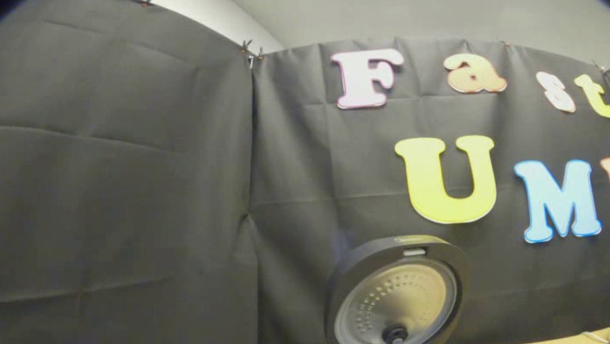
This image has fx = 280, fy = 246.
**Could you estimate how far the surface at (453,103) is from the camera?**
91.9 centimeters

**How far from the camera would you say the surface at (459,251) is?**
33.4 centimeters

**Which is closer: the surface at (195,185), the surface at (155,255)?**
The surface at (155,255)

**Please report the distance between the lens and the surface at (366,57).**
111.9 centimeters

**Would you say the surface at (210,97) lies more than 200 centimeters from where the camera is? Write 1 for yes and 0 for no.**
0

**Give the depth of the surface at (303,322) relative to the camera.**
80.6 centimeters

